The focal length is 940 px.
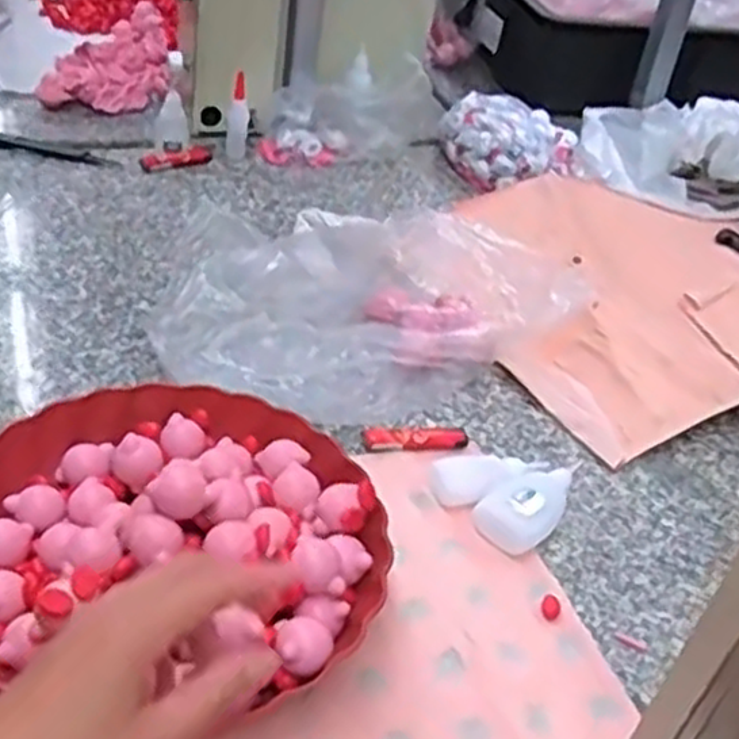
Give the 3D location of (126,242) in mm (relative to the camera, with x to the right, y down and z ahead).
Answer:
(-215, -112, 826)

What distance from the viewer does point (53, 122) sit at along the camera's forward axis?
0.981 m

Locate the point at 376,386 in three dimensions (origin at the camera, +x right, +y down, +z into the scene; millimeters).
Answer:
(6, 13, 710)

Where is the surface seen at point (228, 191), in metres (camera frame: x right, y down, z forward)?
(-0.141, -0.177, 0.929)

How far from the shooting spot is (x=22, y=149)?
0.942 metres

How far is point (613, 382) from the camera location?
773mm

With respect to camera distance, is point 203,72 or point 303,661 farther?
point 203,72

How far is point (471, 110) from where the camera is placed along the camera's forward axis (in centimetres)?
102.5

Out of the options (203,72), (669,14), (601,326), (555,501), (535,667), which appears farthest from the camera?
(669,14)

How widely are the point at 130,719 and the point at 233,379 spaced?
361mm

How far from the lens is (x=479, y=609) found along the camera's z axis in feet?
1.855

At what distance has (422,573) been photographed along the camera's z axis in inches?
22.85

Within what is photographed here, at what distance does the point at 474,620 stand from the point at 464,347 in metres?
0.232

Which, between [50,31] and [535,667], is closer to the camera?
[535,667]

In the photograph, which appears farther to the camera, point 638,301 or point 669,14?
point 669,14

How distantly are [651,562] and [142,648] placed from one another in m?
0.379

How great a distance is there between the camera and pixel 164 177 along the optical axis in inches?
36.87

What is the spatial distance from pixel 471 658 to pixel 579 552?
0.402 ft

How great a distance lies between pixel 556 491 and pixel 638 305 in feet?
0.945

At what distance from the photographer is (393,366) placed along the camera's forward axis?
2.345ft

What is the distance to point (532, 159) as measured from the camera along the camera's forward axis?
100.0 cm

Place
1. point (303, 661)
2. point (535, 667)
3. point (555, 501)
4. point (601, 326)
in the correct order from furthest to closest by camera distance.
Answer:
point (601, 326) > point (555, 501) > point (535, 667) > point (303, 661)

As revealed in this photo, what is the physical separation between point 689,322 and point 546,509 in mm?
331
